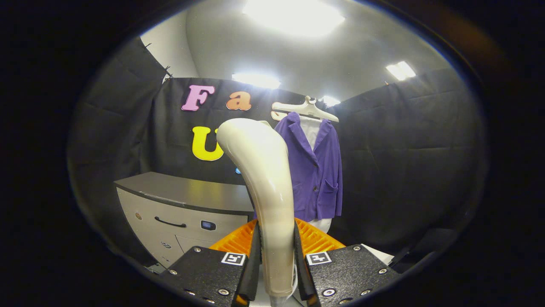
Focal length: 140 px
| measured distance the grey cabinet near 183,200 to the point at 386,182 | 1.057 metres |
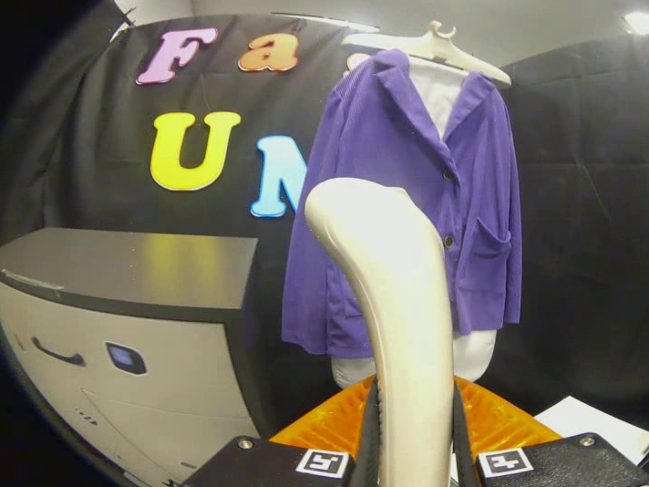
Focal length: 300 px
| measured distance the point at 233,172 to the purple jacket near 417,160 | 0.646 metres |
